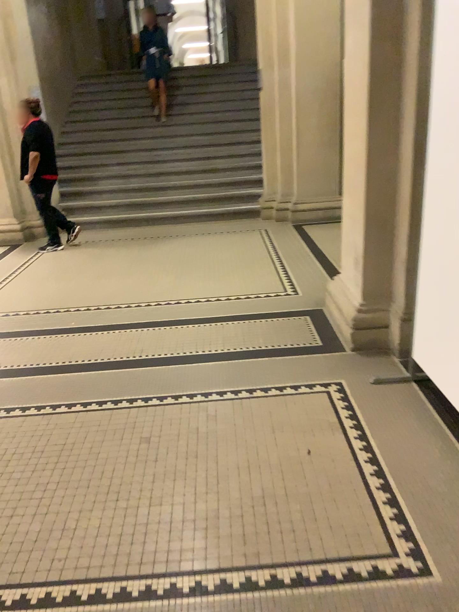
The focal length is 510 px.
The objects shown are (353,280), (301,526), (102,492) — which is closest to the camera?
(301,526)

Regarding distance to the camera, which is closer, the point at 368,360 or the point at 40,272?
the point at 368,360

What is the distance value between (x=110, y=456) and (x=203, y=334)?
1272 mm

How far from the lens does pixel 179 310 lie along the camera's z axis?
379 cm

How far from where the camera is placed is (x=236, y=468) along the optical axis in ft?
6.95

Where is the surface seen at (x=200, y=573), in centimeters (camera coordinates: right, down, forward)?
(-9, 89, 165)

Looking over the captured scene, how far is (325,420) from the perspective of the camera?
239 cm

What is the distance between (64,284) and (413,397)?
3.11 meters

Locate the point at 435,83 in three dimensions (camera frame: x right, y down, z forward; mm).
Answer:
(840, -877, 2074)

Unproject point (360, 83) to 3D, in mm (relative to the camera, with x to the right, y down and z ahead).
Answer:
(704, -1146, 2711)

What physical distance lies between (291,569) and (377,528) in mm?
346

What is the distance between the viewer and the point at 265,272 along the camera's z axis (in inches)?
180

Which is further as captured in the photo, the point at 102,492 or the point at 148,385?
the point at 148,385

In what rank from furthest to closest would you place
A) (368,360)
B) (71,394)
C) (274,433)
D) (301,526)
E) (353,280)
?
(353,280), (368,360), (71,394), (274,433), (301,526)

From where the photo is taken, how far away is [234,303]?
3.87 metres

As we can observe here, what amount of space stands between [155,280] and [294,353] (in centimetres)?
186

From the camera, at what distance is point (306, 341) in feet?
10.5

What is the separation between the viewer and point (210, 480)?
2.06 metres

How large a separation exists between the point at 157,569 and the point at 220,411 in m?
0.93

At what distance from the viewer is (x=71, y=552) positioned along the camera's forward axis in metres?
1.77

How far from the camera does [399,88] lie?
261 cm

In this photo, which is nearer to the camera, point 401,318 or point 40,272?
point 401,318

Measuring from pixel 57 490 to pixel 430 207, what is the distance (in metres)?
1.98
